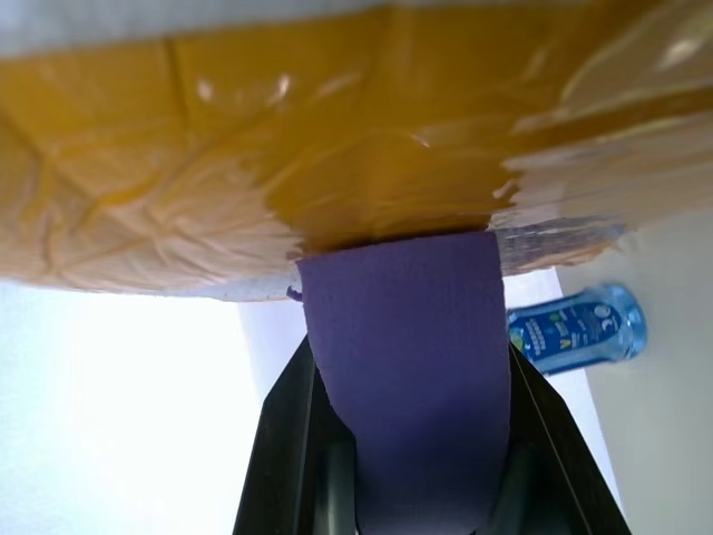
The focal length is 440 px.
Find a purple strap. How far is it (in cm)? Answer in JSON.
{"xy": [404, 314], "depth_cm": 5.8}
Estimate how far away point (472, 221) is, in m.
0.060
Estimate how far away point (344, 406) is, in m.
0.062
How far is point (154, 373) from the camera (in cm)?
45.0
